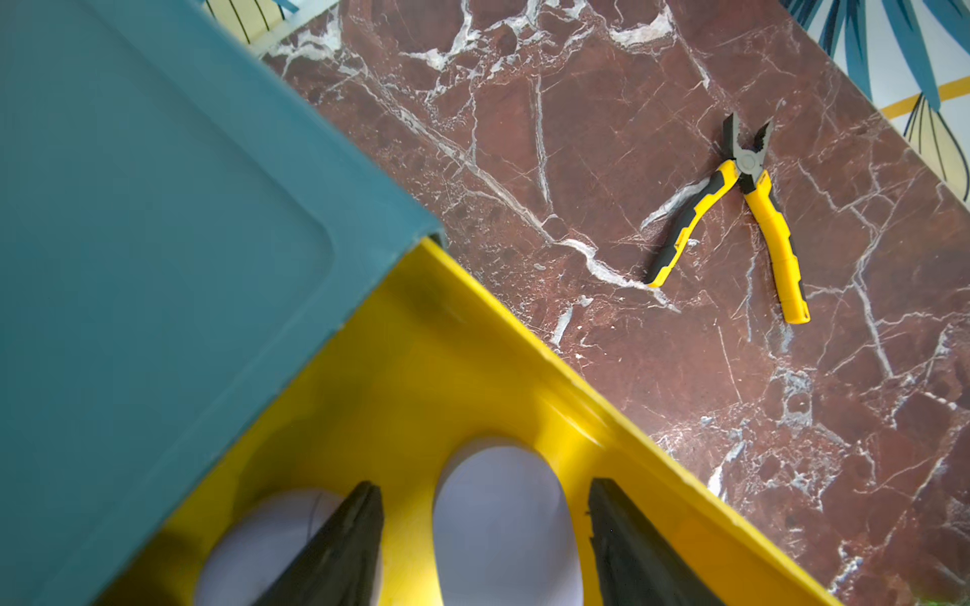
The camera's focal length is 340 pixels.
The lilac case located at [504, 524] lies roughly 9 mm from the fingertips.
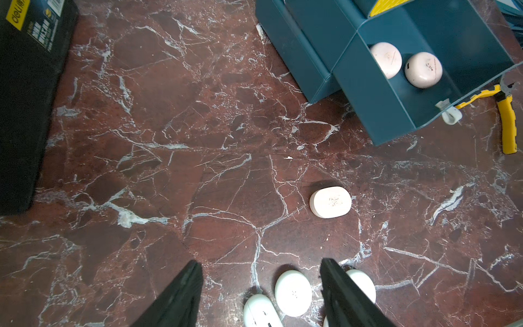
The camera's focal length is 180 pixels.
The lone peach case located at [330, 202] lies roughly 198 mm from the fingertips.
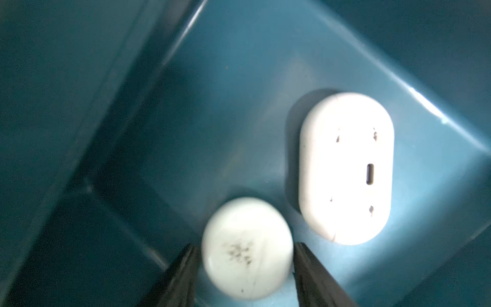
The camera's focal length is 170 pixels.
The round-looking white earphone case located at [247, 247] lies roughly 13 mm from the fingertips.
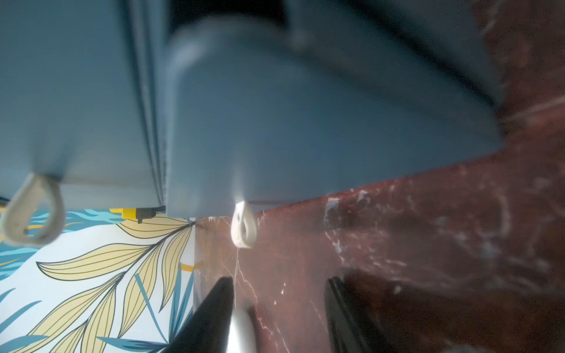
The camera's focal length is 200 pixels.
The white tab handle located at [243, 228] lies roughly 31 mm from the fingertips.
